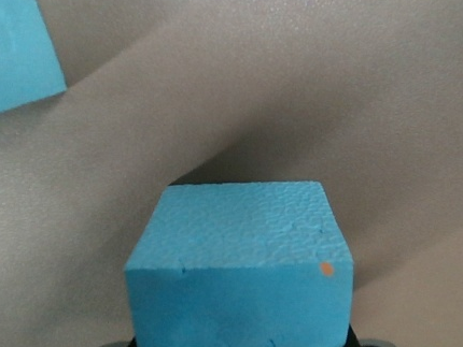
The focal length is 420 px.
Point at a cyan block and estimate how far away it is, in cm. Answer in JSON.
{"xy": [239, 268], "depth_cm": 10.7}
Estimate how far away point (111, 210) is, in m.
0.16
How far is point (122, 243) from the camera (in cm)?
16.6
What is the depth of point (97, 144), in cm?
15.4
